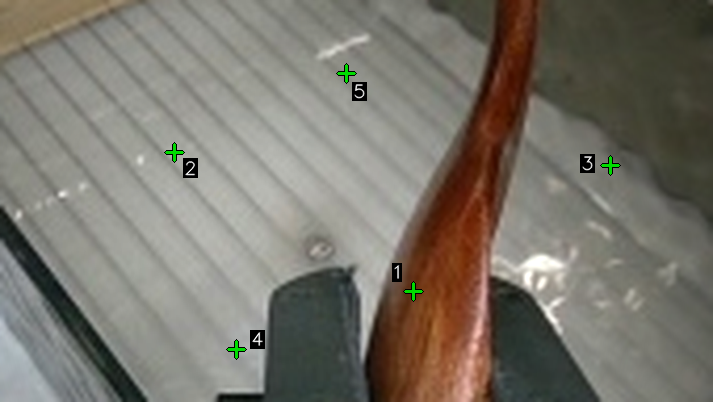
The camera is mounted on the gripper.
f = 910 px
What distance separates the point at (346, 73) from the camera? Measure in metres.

0.281

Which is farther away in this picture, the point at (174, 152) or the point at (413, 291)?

point at (174, 152)

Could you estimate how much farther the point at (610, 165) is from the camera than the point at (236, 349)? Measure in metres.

0.039

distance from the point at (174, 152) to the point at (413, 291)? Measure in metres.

0.178

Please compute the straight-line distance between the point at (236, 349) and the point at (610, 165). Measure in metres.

0.117

